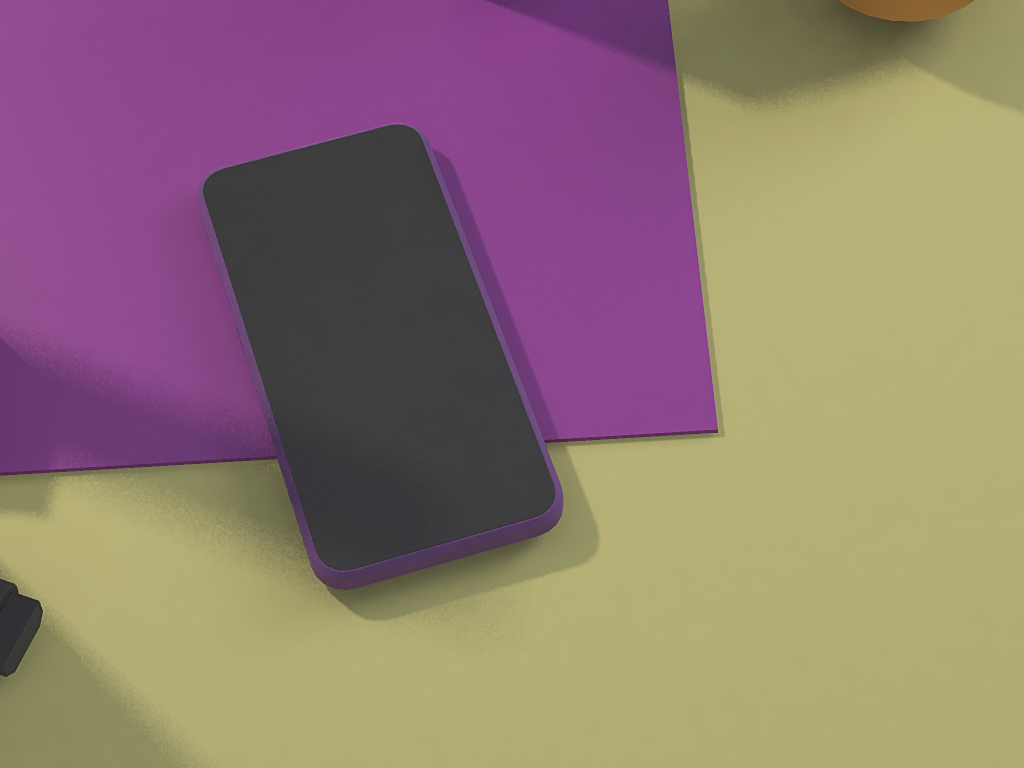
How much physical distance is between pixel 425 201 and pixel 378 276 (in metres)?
0.029

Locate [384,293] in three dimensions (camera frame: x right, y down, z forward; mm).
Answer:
(-35, -25, 714)

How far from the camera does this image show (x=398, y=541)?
0.671 m

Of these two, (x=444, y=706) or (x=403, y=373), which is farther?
(x=403, y=373)

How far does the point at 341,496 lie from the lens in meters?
0.679

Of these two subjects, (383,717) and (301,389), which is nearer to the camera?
(383,717)

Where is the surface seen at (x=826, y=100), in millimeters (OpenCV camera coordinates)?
(92, -83, 761)

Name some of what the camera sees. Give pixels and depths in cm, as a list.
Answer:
- phone (377, 357): 70.3 cm

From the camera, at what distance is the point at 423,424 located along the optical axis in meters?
0.690

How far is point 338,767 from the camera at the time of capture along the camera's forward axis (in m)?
0.647

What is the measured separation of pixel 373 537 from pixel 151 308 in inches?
4.03

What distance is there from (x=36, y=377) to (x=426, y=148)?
12.7cm

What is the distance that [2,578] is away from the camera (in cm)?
67.9

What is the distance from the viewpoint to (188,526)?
68.6 centimetres

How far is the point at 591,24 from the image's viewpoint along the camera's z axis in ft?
2.549

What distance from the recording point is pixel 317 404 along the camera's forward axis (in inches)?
27.35

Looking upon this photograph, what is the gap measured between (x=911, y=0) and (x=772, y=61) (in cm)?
4.7
